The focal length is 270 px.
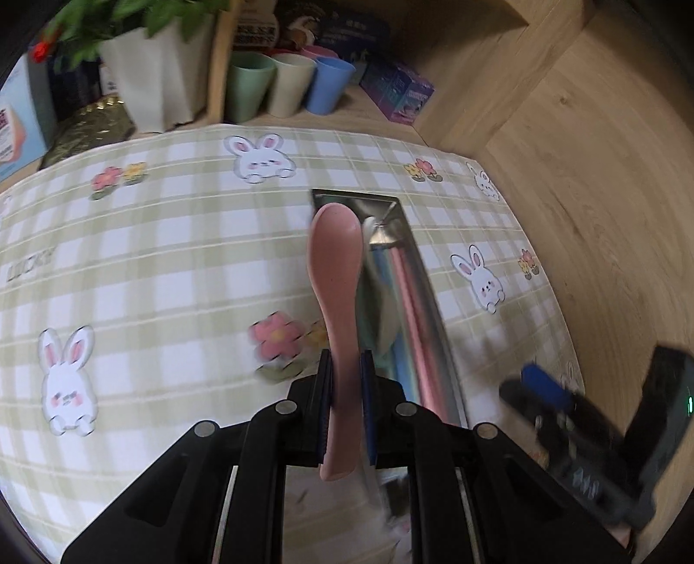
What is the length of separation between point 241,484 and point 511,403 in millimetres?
162

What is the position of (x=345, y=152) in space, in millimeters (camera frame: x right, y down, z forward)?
(0, -192, 341)

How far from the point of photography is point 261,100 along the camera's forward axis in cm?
32.7

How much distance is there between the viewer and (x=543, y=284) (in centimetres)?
39.9

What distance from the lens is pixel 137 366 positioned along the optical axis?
153mm

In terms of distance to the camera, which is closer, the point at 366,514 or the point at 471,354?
the point at 366,514

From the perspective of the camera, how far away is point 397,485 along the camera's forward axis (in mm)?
181

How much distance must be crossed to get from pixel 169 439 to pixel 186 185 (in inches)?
9.53

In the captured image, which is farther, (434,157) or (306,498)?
(434,157)

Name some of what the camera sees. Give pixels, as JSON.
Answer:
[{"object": "pink plastic spoon", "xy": [336, 278]}]

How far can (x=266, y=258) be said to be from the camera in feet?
0.761

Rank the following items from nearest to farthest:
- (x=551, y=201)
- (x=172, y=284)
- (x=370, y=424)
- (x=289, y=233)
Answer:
1. (x=370, y=424)
2. (x=172, y=284)
3. (x=289, y=233)
4. (x=551, y=201)

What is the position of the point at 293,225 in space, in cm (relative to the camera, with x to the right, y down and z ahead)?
(-5.2, -6.3, 25.7)

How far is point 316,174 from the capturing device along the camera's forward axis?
0.988ft

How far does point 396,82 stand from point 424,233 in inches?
15.04

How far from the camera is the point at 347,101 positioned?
1.552 feet

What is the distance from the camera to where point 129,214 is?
0.197 metres

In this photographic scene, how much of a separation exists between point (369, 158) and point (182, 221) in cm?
26.7
